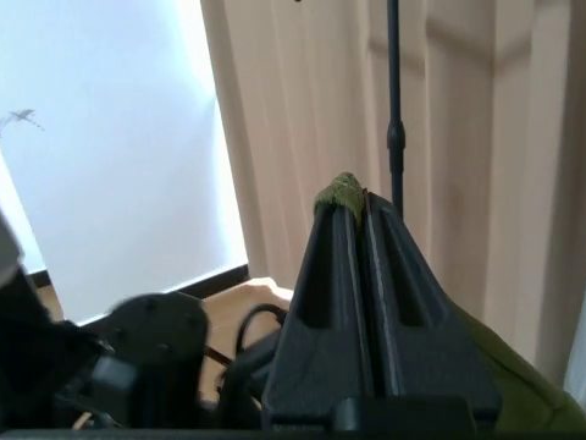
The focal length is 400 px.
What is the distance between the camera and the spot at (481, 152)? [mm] 672 mm from the camera.
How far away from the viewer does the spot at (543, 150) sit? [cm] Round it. Maybe 60 cm.
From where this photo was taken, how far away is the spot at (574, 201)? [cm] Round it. Around 59 cm.
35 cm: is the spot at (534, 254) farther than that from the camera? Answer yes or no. yes
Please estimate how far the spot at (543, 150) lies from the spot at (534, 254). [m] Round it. Straight line: 0.18 m.
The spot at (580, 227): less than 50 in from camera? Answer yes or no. yes
